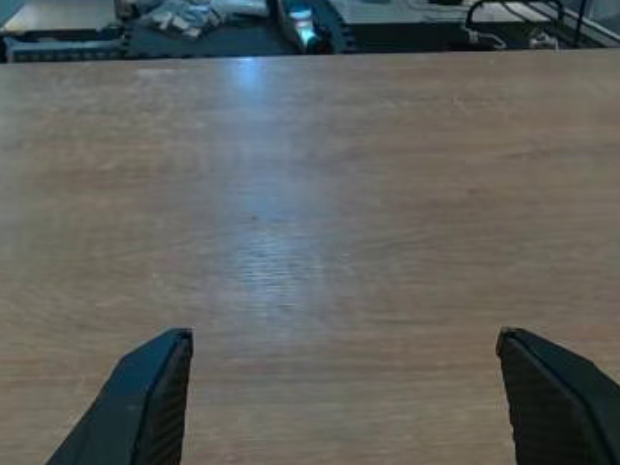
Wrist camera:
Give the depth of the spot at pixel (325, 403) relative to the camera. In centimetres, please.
22.7 cm
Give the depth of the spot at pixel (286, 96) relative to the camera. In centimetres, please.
52.5 cm
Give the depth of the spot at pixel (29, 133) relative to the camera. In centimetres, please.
44.9 cm
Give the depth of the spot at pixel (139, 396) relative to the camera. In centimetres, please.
7.8 cm
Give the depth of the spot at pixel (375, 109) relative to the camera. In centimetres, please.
50.3 cm
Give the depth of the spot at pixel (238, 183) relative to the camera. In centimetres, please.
38.7 cm
